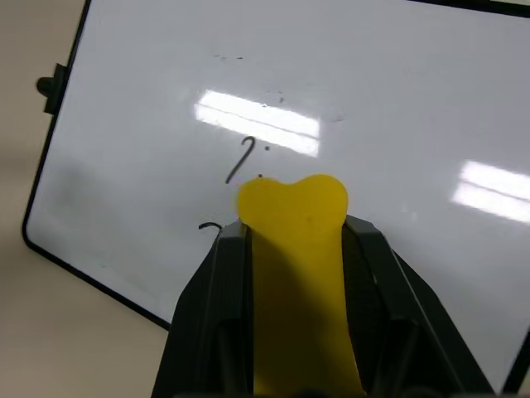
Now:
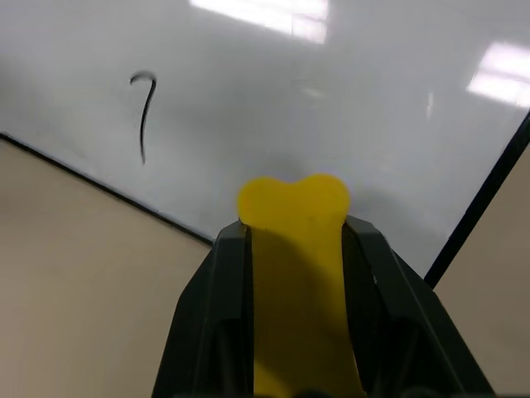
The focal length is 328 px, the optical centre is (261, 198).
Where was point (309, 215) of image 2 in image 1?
moved
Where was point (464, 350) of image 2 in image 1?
on the gripper
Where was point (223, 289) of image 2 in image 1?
on the gripper
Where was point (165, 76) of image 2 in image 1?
hidden
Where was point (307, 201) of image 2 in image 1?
moved
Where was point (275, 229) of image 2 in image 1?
moved
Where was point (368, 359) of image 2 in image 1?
on the gripper
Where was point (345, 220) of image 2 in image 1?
on the gripper
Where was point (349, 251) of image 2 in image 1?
on the gripper
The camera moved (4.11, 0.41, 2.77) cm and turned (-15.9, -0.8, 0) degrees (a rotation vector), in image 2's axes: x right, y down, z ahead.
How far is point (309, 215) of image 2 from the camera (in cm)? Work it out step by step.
Match in image 1: it moved, so can't triangulate
Estimated depth ≈ 9.0 cm
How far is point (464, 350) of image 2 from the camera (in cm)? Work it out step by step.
Match in image 1: it moves with the camera, so can't triangulate
Estimated depth ≈ 6.0 cm
